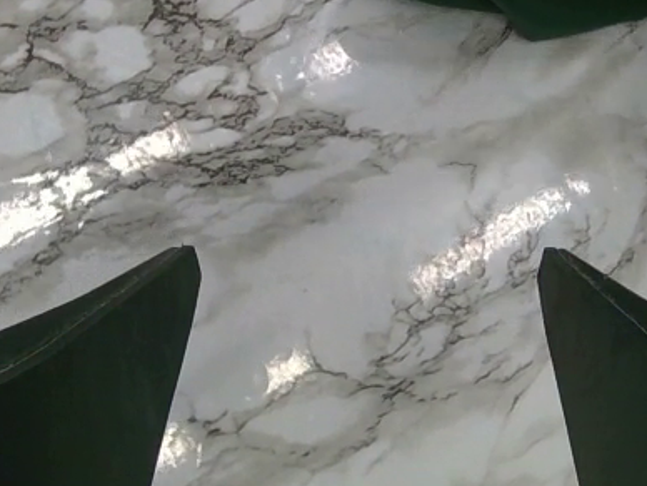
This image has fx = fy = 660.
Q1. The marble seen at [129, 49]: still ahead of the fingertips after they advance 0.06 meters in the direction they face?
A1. Yes.

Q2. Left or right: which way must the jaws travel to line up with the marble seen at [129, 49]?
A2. Left.

